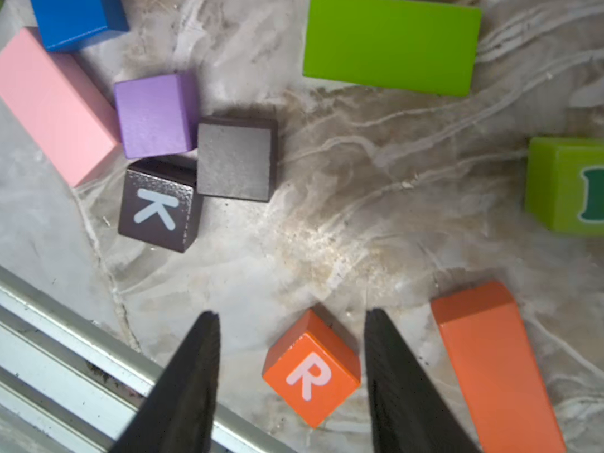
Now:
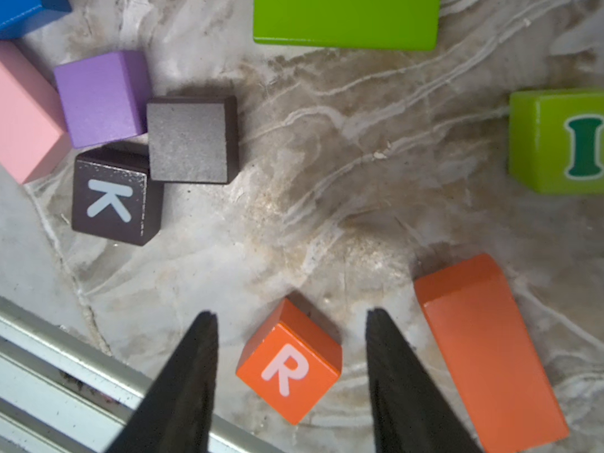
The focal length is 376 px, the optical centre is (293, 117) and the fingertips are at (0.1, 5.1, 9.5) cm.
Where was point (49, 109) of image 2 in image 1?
[105, 120]
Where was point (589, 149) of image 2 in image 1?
[601, 196]
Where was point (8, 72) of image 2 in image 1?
[69, 84]
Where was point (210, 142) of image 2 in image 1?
[255, 163]
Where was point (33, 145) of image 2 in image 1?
[87, 153]
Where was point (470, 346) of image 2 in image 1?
[480, 365]
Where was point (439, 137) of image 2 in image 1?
[462, 172]
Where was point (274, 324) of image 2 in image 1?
[301, 333]
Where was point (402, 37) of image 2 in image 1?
[438, 82]
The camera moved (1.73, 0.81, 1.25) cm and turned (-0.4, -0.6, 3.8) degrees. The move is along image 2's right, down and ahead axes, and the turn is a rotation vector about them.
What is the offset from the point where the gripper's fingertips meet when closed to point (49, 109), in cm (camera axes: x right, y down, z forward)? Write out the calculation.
In image 1: (105, 120)
Lens distortion: small
Corrected for the turn = (105, 120) rotated by (0.4, 0.6, -3.8) degrees = (110, 130)
Disparity in x = 110 - 49 = 61 px
Pixels from centre = 110 - 293 = -183 px
Depth = (focal length · move right - pixels from centre · move ahead) / disparity = (376 · 1.73 - (-183) · 1.25) / 61 = (650.48 - (-228.75)) / 61 = 879.23 / 61 = 14.4 cm
Right of the camera = (x - centre x) · depth / focal length = (49 - 293) · 14.4 / 376 = -9.3 cm
Down from the camera = (y - centre y) · depth / focal length = (109 - 117) · 14.4 / 376 = -0.3 cm
Offset = (right, down, depth) - fingertips = (-9.3, -0.3, 14.4) - (0.1, 5.1, 9.5) = (-9.4, -5.4, 4.9) cm
Would the fingertips close on that exact spot? no
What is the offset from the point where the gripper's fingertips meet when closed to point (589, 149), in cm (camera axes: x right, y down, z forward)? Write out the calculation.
In image 1: (601, 196)
Lens distortion: small, but non-square pixels can throw off triangulation
Depth by eye ≈ 11.1 cm
Right of the camera = (x - centre x) · depth / focal length = (589 - 293) · 11.1 / 376 = 8.7 cm
Down from the camera = (y - centre y) · depth / focal length = (149 - 117) · 11.1 / 376 = 0.9 cm
Offset = (right, down, depth) - fingertips = (8.7, 0.9, 11.1) - (0.1, 5.1, 9.5) = (8.6, -4.2, 1.6) cm
Would the fingertips close on that exact spot? no
